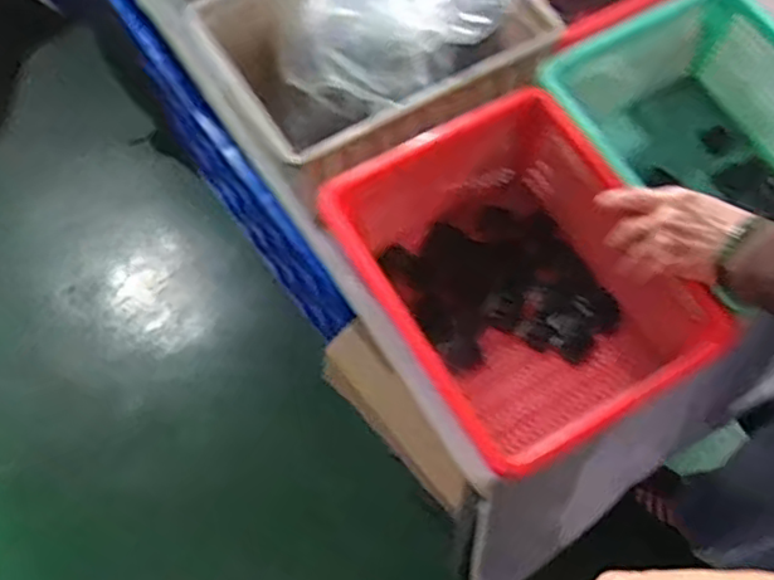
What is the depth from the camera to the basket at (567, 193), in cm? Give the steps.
Edges: (421, 133), (614, 423)
Real size across the view ~ 31.5 cm
Apparent size = sqrt((614 - 421)**2 + (423 - 133)**2) = 348 px
Focal length ~ 740 px
Depth = focal length * real size / apparent size = 740 * 31.5 / 348 = 67.0 cm
